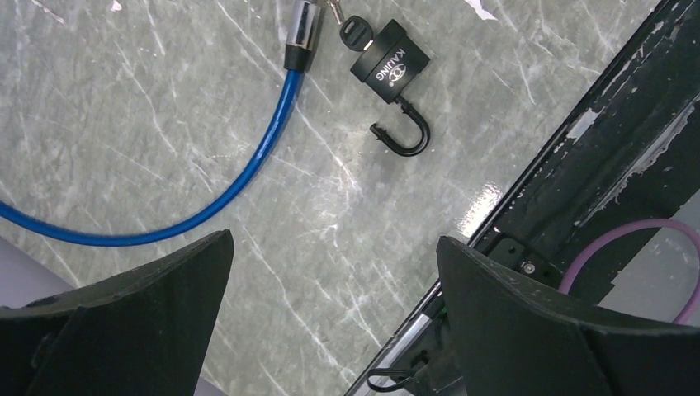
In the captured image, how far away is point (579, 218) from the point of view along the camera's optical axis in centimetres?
33.0

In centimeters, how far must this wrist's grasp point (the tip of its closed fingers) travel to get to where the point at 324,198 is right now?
22.1

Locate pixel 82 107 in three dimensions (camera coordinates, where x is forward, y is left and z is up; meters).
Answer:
(0.393, 0.297, 0.103)

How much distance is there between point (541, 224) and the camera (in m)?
0.338

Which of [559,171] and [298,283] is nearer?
[559,171]

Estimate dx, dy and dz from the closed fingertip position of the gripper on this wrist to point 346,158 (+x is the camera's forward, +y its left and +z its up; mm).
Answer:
(208, -3, 59)

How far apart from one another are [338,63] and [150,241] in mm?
288

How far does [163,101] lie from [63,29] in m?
0.133

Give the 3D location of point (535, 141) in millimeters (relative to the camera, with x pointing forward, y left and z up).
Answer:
(327, -172, 54)

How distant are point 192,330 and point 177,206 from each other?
1.052 ft

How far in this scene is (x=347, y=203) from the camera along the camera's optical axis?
0.366 m

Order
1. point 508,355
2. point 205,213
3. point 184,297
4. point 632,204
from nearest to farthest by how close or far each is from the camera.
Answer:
1. point 508,355
2. point 184,297
3. point 632,204
4. point 205,213

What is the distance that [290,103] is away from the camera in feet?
1.164

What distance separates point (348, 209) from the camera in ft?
1.206

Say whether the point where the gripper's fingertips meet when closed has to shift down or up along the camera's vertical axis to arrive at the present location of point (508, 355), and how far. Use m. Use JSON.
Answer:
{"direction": "down", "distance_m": 0.019}

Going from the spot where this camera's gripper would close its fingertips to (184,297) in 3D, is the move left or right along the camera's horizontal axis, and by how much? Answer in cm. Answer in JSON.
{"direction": "left", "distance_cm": 4.3}

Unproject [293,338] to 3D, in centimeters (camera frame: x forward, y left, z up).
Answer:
(40.8, 6.4, -15.9)

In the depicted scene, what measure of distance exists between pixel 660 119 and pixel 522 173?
11.9 cm

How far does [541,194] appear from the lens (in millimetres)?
334

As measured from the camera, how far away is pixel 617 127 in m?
0.313

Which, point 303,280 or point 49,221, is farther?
point 49,221

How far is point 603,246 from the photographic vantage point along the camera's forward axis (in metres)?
0.323

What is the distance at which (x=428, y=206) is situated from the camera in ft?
1.162

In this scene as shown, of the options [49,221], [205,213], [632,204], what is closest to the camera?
[632,204]

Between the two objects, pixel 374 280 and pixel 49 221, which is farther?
pixel 49 221

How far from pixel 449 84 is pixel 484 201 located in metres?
0.116

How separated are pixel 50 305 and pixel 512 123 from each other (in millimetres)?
344
